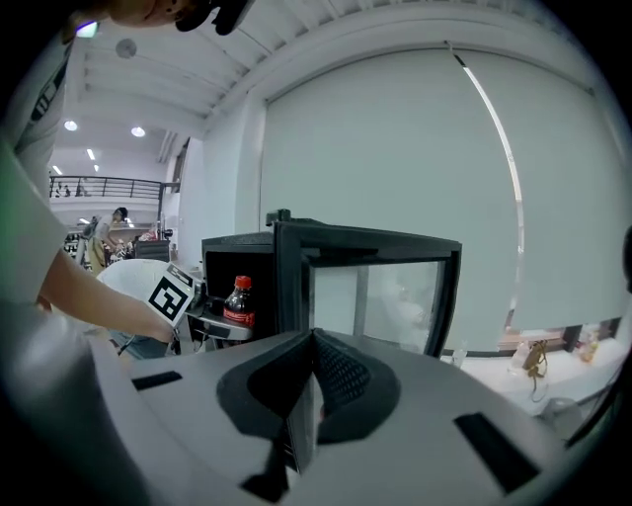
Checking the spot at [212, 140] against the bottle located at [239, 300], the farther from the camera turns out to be the spot at [212, 140].
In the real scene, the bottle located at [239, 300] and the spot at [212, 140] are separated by 209.5 cm, point to point.
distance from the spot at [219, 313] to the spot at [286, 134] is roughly 128.5 cm
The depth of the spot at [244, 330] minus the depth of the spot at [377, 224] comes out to -51.7 cm.
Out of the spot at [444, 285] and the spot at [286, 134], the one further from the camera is the spot at [286, 134].
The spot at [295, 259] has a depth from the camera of 11.5 cm.
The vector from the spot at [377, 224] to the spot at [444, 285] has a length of 54.2 cm.
